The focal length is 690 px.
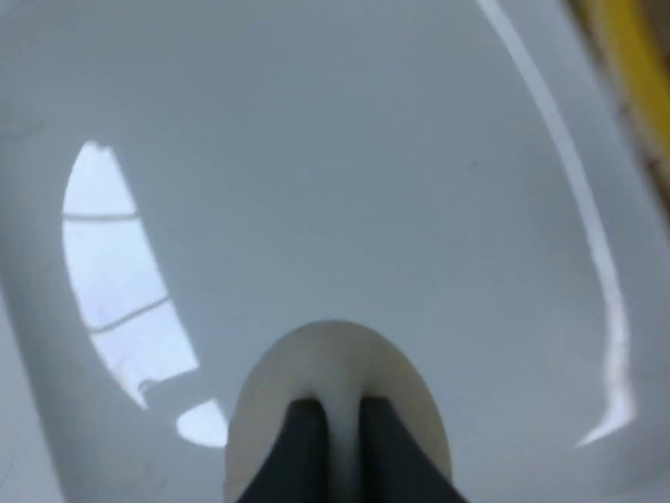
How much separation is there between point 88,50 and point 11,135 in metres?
0.05

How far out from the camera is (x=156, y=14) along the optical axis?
0.903 ft

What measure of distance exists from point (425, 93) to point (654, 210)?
83 millimetres

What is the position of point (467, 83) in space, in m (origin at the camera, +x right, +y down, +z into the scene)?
(0.044, -0.056, 0.236)

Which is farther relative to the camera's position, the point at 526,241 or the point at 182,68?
the point at 182,68

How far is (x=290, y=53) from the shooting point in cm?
25.7

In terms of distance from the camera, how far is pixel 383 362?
0.13 meters

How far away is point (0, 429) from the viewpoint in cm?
29.9

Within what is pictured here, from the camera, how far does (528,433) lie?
0.23m

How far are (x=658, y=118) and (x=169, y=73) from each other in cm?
17.9

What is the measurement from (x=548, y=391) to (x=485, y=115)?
0.09 m

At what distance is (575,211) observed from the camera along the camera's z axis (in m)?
0.22

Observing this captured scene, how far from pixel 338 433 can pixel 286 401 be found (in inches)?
0.76

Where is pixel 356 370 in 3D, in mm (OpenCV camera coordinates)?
(4, 21, 124)

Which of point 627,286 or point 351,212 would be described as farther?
point 351,212

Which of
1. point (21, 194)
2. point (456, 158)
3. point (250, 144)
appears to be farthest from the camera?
point (21, 194)

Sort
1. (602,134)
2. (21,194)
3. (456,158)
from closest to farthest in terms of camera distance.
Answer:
1. (602,134)
2. (456,158)
3. (21,194)

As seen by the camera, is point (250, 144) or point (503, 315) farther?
point (250, 144)

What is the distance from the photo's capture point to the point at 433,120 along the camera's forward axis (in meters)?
0.24

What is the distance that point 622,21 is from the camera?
17.1 cm

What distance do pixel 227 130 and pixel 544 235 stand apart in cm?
12.2

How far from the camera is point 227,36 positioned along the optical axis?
26.6 centimetres

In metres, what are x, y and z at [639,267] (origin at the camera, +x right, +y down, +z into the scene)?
(0.091, 0.005, 0.211)
